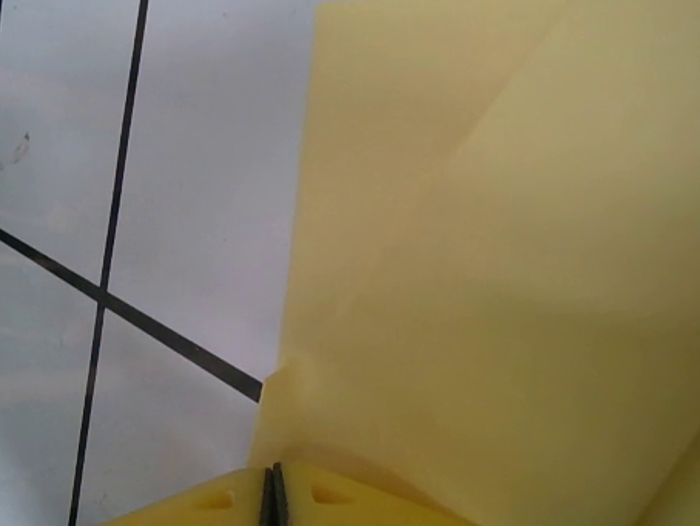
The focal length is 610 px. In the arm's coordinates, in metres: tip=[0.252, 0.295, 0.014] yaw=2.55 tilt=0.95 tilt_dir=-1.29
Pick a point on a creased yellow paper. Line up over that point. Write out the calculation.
Creased yellow paper: at (511, 298)
Where the gripper would land: (318, 486)
Offset right in the image ≈ 0.037 m
Offset up in the image ≈ 0.029 m
Image right, in the arm's axes = (cos(yaw), sin(yaw)) = (cos(2.55), sin(2.55)) = (-0.830, 0.558)
Image up, in the arm's axes = (-sin(yaw), cos(yaw)) = (-0.558, -0.830)
Move = offset right · image right + offset up · image up = 0.037 · (-0.830, 0.558) + 0.029 · (-0.558, -0.830) = (-0.047, -0.003) m
Goal = tip + move = (0.252, 0.295) + (-0.047, -0.003) = (0.205, 0.292) m
Length of the move = √((-0.047)² + (-0.003)²) = 0.047 m
Lined up already (within 0.02 m)? 0.047 ≥ 0.02, so no
